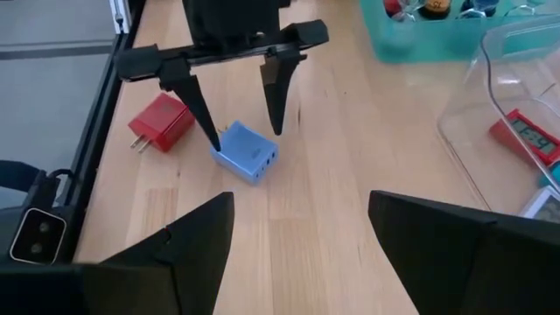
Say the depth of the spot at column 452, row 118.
33.8 cm
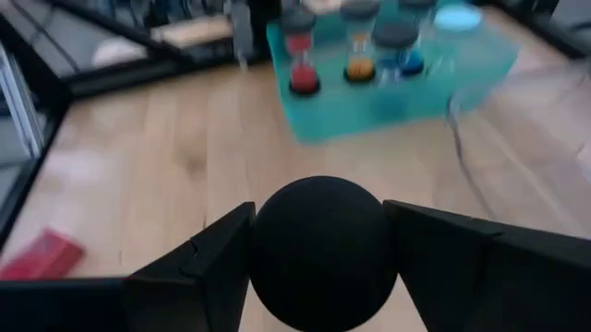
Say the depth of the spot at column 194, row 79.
48.6 cm
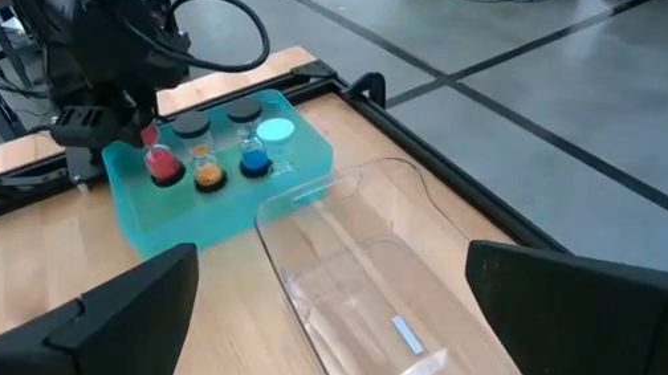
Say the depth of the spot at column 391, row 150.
61.6 cm
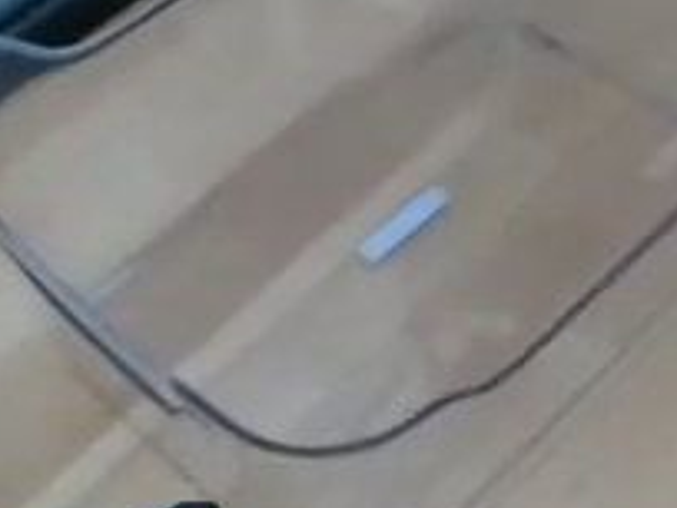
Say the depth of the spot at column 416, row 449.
33.5 cm
